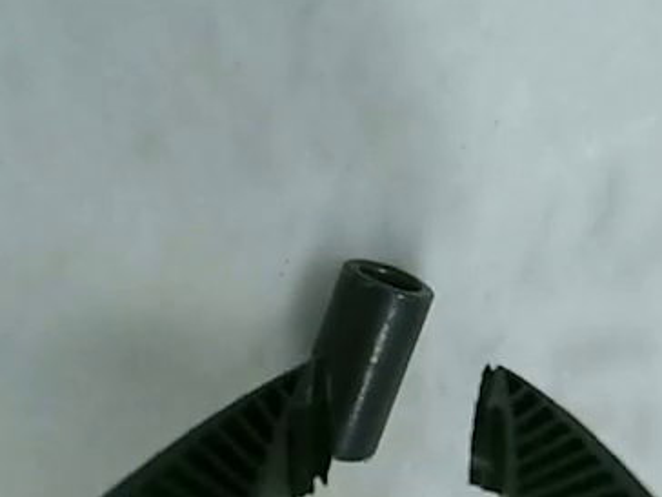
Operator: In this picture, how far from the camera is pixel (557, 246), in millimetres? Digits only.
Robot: 148
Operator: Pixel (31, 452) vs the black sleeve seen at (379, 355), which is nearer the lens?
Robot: black sleeve seen at (379, 355)
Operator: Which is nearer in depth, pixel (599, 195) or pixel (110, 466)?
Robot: pixel (599, 195)
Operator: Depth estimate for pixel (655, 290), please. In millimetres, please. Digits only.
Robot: 147
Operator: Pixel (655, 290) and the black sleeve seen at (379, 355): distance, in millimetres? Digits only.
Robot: 52
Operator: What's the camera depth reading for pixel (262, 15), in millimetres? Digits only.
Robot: 149
